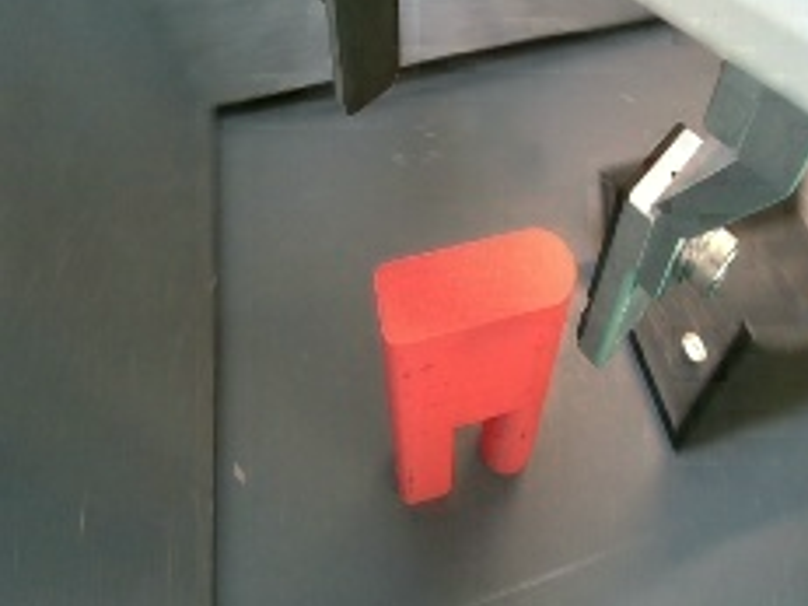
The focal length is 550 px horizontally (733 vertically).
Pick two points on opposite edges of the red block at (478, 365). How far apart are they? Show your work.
Physical size ≈ 5.8 cm
Edge pixels: (389, 376), (556, 356)
Size in the image = √((556 − 389)² + (376 − 356)²) = 168 px
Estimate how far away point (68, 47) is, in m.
0.270
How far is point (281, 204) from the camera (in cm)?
31.8
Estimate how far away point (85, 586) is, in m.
0.185
